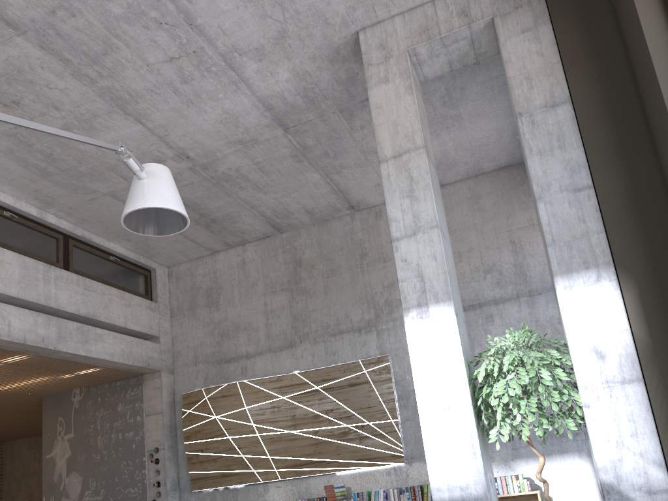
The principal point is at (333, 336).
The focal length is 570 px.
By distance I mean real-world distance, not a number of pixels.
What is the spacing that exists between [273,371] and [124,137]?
3925 millimetres

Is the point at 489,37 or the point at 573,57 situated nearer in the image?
the point at 573,57

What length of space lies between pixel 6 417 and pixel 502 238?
33.4ft

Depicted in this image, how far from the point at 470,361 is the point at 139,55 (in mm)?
3991

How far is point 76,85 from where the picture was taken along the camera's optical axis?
5.44 m

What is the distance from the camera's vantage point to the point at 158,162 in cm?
683

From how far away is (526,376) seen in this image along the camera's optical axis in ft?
13.7

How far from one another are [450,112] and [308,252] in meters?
3.17

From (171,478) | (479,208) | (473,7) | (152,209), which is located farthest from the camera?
(171,478)

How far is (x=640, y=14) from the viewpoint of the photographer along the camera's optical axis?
12.4 ft

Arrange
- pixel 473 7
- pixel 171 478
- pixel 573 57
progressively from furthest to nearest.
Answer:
pixel 171 478 > pixel 473 7 > pixel 573 57

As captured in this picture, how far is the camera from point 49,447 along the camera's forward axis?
31.9ft

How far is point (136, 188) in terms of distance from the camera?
3745mm

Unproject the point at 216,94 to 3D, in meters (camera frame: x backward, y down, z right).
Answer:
(-5.80, -2.45, -1.19)

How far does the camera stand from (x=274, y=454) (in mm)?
8352

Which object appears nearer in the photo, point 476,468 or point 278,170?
point 476,468

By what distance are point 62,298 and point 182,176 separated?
229 cm

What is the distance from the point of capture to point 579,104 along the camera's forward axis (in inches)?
170

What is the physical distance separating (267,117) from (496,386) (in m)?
4.00

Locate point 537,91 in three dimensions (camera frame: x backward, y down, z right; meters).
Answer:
(-4.47, -1.92, 1.59)

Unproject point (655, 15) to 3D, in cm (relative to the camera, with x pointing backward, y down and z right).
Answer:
(-373, -209, 210)

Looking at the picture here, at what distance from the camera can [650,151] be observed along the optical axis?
4.07 m

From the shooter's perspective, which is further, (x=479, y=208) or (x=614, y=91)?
(x=479, y=208)
